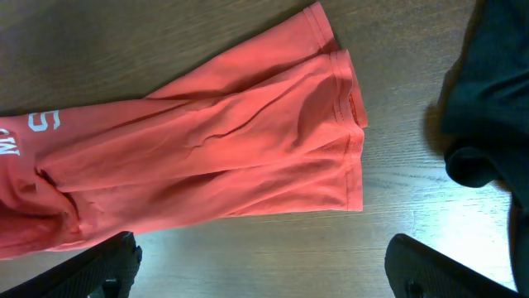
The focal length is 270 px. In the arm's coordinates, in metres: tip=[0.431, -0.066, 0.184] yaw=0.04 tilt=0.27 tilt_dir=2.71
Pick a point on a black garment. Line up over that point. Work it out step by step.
Black garment: pixel (495, 83)
Spot straight below the gripper: (305, 136)
Gap right in the picture ≈ 0.144 m
Gap up in the picture ≈ 0.048 m
Picture right, in the arm's axes = (cos(yaw), sin(yaw)) = (cos(0.04), sin(0.04)) = (0.999, 0.040)
Picture up, in the arm's axes = (-sin(yaw), cos(yaw)) = (-0.040, 0.999)
Move = gap right * picture right + gap up * picture up = 0.144 * (0.999, 0.040) + 0.048 * (-0.040, 0.999) = (0.142, 0.054) m
Target = tip + move = (0.431, -0.066) + (0.142, 0.054) = (0.573, -0.012) m
Length of the move = sqrt(0.142^2 + 0.054^2) = 0.152 m
Lined up before moving (within 0.02 m)? 0.152 >= 0.02, so no
